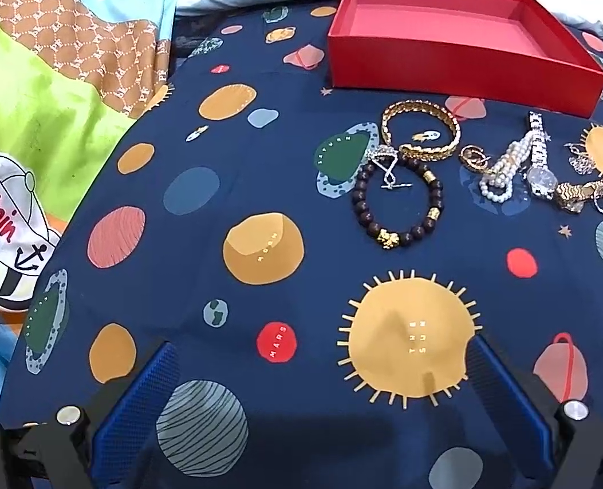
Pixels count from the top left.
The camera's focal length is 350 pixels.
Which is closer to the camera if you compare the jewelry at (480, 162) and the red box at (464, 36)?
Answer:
jewelry
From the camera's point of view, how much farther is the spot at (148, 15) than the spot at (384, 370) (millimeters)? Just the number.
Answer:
232
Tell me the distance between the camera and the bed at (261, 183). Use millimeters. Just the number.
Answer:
225
